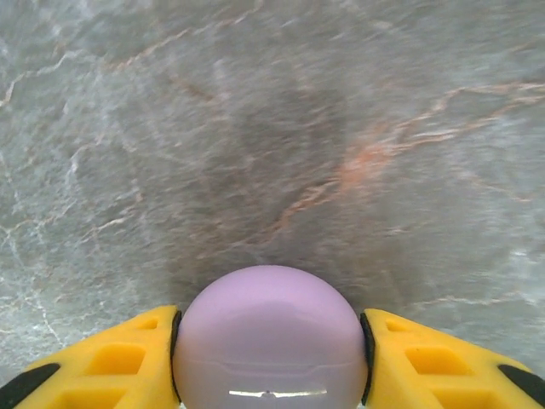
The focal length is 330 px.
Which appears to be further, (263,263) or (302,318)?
(263,263)

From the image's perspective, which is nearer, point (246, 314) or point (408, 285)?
point (246, 314)

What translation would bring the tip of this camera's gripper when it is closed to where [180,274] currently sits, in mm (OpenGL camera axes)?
(-29, 14, -5)

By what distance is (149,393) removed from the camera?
55 millimetres

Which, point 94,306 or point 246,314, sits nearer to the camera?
point 246,314

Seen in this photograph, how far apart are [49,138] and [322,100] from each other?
76 mm

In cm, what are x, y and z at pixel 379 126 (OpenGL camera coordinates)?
(2.7, 2.0, -8.8)

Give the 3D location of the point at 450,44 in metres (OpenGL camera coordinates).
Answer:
(0.044, 0.040, -0.083)

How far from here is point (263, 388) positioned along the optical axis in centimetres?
7.6

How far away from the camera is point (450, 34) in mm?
83

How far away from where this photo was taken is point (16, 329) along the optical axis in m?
0.104

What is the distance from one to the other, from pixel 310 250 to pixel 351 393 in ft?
0.120

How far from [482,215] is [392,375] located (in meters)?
0.055

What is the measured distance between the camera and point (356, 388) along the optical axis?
78mm

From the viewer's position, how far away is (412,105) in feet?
0.284

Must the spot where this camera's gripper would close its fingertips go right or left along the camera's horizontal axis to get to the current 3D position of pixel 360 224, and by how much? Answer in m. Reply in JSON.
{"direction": "right", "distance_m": 0.023}

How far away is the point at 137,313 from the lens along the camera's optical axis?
102 mm

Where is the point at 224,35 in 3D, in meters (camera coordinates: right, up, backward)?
(-0.013, 0.043, -0.085)

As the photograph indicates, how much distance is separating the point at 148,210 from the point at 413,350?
0.249 feet

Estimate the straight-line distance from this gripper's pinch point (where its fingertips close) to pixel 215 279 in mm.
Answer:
23

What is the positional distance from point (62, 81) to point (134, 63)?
0.068ft

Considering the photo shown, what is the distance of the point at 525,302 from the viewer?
3.77 inches

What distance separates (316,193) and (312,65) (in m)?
0.034

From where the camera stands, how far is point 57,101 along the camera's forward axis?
0.296 ft
